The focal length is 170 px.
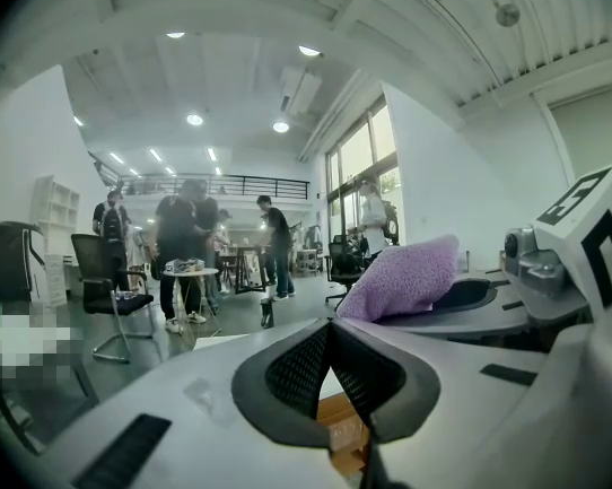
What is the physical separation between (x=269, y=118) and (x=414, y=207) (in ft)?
15.018

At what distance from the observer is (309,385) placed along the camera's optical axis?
8.3cm

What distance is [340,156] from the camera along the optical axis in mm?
4817

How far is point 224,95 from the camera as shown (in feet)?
10.855

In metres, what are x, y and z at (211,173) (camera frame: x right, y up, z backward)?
(-3.107, 2.263, -5.012)

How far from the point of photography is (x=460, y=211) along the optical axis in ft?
5.354

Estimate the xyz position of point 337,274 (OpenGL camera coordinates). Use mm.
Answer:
(422, -423, -2305)

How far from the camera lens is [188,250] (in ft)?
5.018

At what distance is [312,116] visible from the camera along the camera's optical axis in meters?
4.167

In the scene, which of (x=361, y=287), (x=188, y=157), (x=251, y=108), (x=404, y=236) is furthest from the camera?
(x=188, y=157)

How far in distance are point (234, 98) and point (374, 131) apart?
12.079ft

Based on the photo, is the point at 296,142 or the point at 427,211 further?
the point at 296,142

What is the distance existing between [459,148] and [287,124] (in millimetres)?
4593

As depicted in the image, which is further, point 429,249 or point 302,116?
point 302,116

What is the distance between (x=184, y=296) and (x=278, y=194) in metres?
4.805

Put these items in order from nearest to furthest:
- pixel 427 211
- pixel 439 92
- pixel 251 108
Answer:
pixel 439 92
pixel 427 211
pixel 251 108

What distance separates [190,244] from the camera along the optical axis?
1.563 m

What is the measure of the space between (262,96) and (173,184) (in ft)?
12.181

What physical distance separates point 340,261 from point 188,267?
182.9 cm

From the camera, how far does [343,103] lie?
11.122 ft

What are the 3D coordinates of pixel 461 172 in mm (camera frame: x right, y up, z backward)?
(1945, 907, -1540)

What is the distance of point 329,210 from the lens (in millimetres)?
5521

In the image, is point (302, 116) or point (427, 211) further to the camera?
point (302, 116)
